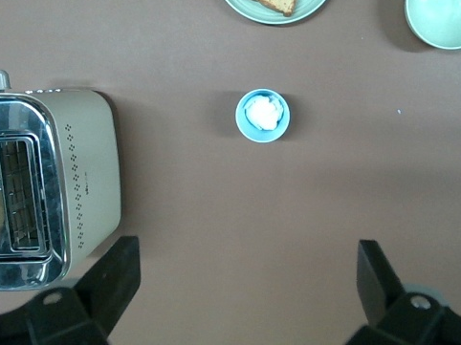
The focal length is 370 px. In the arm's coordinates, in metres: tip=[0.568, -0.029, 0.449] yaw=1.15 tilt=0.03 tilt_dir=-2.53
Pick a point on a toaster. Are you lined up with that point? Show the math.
Toaster: pixel (45, 141)
Spot straight below the gripper: (273, 137)
Error right in the image ≈ -0.271 m
Error up in the image ≈ 0.020 m
Image right, in the arm's axes = (cos(yaw), sin(yaw)) = (cos(1.15), sin(1.15)) = (0.408, 0.913)
Image up, in the arm's axes = (-sin(yaw), cos(yaw)) = (-0.913, 0.408)
Move = error right · image right + error up · image up = -0.271 · (0.408, 0.913) + 0.020 · (-0.913, 0.408) = (-0.129, -0.239) m
Goal = tip + move = (0.568, -0.029) + (-0.129, -0.239) = (0.439, -0.268) m
Length of the move = √((-0.129)² + (-0.239)²) = 0.272 m
Lined up (within 0.02 m)? 0.272 ≥ 0.02, so no
